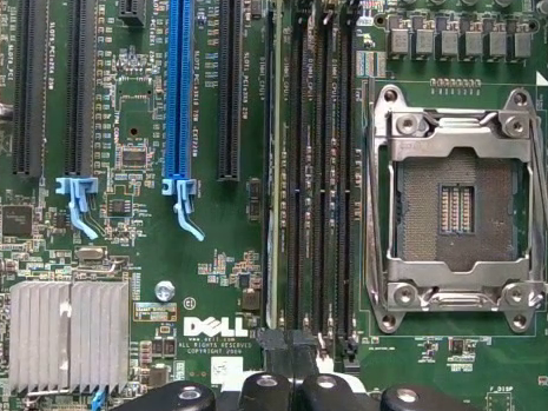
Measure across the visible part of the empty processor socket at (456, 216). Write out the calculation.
Real size: about 8.5 cm
Edge pixels: (456, 108), (456, 311)
Size in pixels = 311 - 108 = 203 px
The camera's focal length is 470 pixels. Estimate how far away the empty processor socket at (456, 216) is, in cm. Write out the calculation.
Distance from the camera = focal length * real size / size in pixels = 470 * 8.5 / 203 = 19.7 cm
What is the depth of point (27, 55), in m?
0.187
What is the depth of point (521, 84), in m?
0.200
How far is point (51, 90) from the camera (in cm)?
19.3
